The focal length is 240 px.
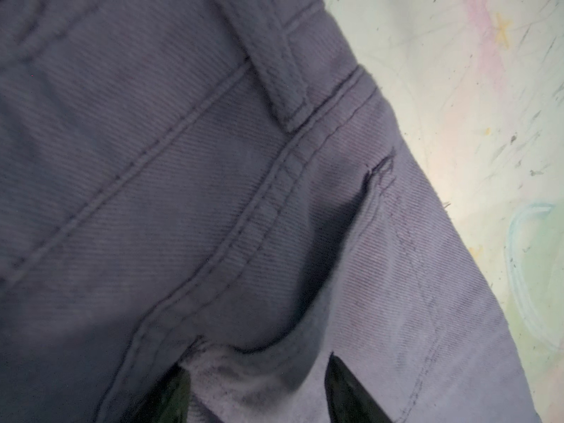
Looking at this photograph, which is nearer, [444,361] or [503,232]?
[444,361]

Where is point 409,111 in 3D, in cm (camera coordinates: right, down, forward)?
(6.5, -4.8, 13.0)

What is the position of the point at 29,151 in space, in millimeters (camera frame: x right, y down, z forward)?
(-66, -15, 56)

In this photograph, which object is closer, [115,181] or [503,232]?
[115,181]

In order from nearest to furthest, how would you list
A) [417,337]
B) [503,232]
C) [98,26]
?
[98,26]
[417,337]
[503,232]

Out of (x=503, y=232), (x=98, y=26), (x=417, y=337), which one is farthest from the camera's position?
(x=503, y=232)

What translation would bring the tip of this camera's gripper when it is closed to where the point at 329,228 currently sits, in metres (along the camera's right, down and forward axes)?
(0.028, -0.047, 0.007)

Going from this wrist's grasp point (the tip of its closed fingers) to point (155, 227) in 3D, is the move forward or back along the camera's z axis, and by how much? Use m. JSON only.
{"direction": "back", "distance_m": 0.022}

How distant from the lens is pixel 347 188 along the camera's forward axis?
10.2 centimetres

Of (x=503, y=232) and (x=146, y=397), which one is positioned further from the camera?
(x=503, y=232)

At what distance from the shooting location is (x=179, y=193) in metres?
0.07

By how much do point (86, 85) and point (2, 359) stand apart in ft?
0.24

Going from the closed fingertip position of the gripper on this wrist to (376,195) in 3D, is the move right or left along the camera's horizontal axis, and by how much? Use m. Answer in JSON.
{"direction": "right", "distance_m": 0.050}

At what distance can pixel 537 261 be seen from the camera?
0.23m

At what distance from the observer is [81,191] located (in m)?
0.06

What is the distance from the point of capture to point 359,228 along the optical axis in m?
0.10

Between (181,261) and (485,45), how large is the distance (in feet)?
0.65

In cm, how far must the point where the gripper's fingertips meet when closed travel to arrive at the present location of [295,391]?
3.0

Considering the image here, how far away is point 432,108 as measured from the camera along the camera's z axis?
0.453ft

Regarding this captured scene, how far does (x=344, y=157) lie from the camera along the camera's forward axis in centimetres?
10.0

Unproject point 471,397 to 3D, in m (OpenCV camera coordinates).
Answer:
(0.144, 0.133, 0.190)

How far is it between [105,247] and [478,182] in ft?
0.68

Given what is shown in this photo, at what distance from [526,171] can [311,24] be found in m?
0.20

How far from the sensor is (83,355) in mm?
66

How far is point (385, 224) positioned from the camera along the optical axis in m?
0.11

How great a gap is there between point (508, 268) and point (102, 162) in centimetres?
27.6

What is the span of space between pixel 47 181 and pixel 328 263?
97 millimetres
